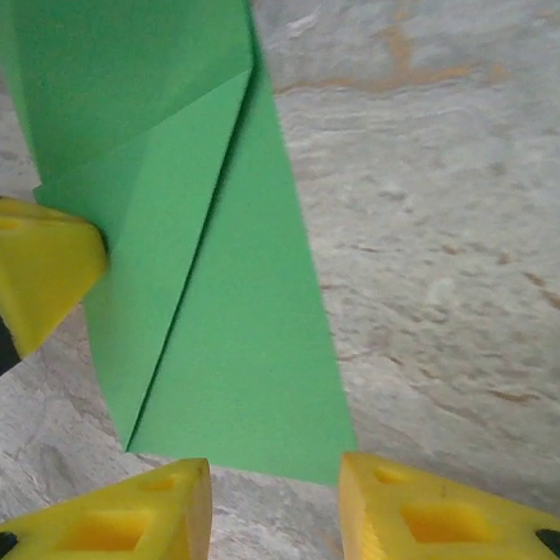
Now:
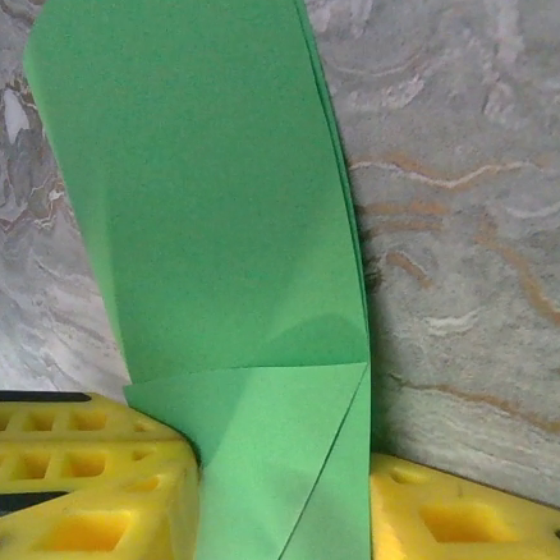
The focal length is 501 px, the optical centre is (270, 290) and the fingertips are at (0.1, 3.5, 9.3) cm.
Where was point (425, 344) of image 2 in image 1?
[286, 49]
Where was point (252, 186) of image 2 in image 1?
out of view
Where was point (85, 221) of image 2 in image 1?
out of view
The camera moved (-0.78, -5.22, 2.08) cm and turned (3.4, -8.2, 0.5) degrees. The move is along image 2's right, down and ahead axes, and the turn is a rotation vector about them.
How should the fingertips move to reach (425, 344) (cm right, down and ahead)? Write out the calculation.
Same point in image 1: (286, 49)
Lens distortion: small
With the camera's turn undone = (286, 49) rotated by (-3.4, 8.2, -0.5) degrees = (355, 81)
Shift in y = 81 - 344 = -263 px
Pixels from centre = 81 - 290 = -209 px
Depth = (focal length · move down - pixels from centre · move ahead) / shift = (501 · (-5.22) - (-209) · 2.08) / (-263) = (-2615.22 - (-434.72)) / (-263) = -2180.5 / (-263) = 8.3 cm
Right of the camera = (x - centre x) · depth / focal length = (425 - 270) · 8.3 / 501 = 2.6 cm
Down from the camera = (y - centre y) · depth / focal length = (344 - 290) · 8.3 / 501 = 0.9 cm
From the fingertips = (right, down, depth) - fingertips = (2.6, 0.9, 8.3) - (0.1, 3.5, 9.3) = (2.5, -2.6, -1.0) cm
Between the fingers? no
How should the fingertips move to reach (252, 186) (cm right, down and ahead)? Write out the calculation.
Same point in image 1: out of view, so can't triangulate
Estimated depth ≈ 10.1 cm
Right of the camera = (x - centre x) · depth / focal length = (252 - 270) · 10.1 / 501 = -0.4 cm
Down from the camera = (y - centre y) · depth / focal length = (186 - 290) · 10.1 / 501 = -2.1 cm
From the fingertips = (right, down, depth) - fingertips = (-0.4, -2.1, 10.1) - (0.1, 3.5, 9.3) = (-0.5, -5.6, 0.8) cm
Between the fingers? no
